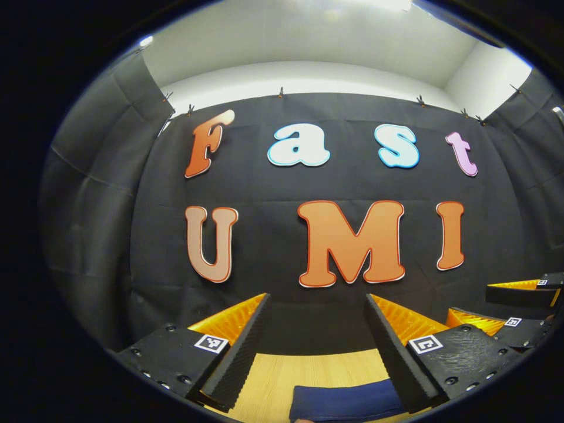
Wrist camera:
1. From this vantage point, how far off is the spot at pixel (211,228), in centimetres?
roughly 64.0 cm
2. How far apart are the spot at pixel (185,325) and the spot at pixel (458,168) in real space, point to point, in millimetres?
roughly 1472 mm
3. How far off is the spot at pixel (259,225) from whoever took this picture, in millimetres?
roughly 610 mm
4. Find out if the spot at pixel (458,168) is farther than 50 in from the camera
no
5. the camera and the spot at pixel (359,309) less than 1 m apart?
yes
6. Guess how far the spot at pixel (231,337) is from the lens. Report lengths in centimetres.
roughly 8.3 cm
